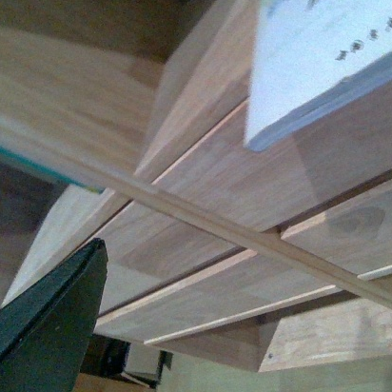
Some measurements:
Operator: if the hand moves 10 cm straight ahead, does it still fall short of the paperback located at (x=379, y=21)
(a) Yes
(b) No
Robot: (b) No
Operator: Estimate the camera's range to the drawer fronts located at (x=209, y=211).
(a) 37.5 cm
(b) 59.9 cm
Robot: (a) 37.5 cm
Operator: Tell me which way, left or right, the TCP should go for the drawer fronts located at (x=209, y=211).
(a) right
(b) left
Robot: (b) left
